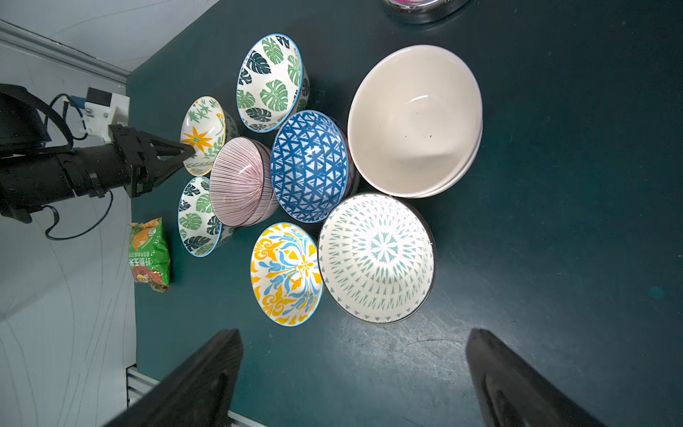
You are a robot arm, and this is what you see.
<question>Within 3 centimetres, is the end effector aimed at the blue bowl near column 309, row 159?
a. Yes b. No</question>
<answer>b. No</answer>
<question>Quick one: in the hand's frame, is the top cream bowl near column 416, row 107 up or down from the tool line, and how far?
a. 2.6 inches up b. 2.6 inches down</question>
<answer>a. 2.6 inches up</answer>
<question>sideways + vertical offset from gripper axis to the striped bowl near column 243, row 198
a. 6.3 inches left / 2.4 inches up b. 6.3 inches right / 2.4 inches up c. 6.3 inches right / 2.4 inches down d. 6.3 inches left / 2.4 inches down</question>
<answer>d. 6.3 inches left / 2.4 inches down</answer>
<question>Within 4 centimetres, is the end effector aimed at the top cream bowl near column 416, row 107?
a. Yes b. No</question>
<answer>b. No</answer>
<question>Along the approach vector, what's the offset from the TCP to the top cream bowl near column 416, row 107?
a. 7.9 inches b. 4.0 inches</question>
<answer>a. 7.9 inches</answer>
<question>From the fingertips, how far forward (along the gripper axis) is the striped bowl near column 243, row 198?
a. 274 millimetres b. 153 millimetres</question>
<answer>a. 274 millimetres</answer>
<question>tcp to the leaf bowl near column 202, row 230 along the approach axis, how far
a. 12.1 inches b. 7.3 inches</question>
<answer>a. 12.1 inches</answer>
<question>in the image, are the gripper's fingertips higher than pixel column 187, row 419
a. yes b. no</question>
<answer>a. yes</answer>
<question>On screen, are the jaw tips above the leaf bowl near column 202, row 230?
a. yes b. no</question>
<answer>b. no</answer>
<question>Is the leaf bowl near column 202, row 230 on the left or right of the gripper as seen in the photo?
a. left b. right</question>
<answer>a. left</answer>
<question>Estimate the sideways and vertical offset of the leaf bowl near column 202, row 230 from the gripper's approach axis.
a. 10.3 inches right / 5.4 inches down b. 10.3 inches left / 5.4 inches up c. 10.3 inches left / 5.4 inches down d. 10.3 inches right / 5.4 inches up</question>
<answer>c. 10.3 inches left / 5.4 inches down</answer>
